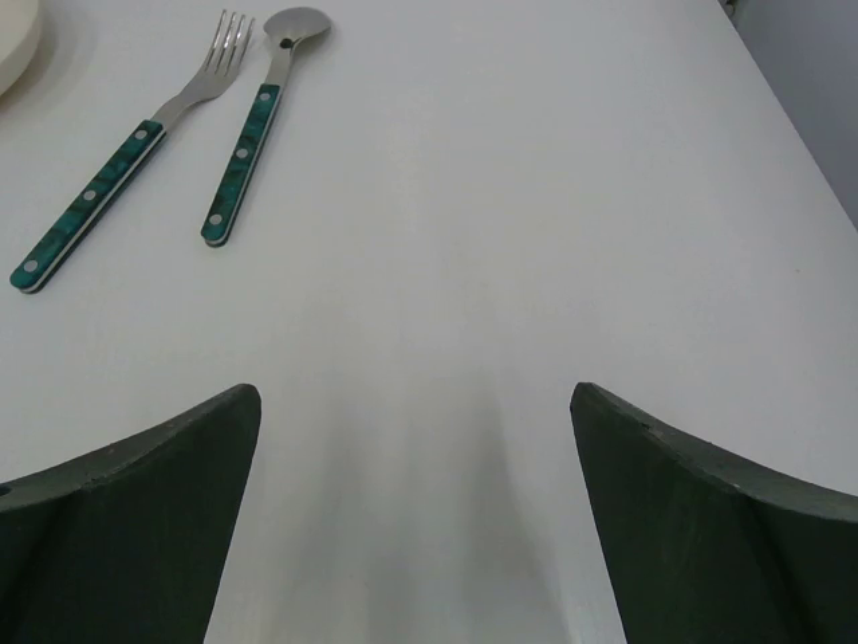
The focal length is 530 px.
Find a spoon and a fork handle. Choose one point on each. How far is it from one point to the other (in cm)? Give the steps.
Spoon: pixel (287, 27), depth ≈ 34.3 cm
Fork handle: pixel (94, 200), depth ≈ 26.1 cm
Difference across the image ≈ 15.3 cm
Depth difference = 34.3 − 26.1 = 8.2 cm
Distance = √(difference across the image² + depth difference²) = √(15.3² + 8.2²) = 17.4 cm
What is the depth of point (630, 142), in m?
0.314
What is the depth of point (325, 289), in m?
0.254
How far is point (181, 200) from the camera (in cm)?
27.9
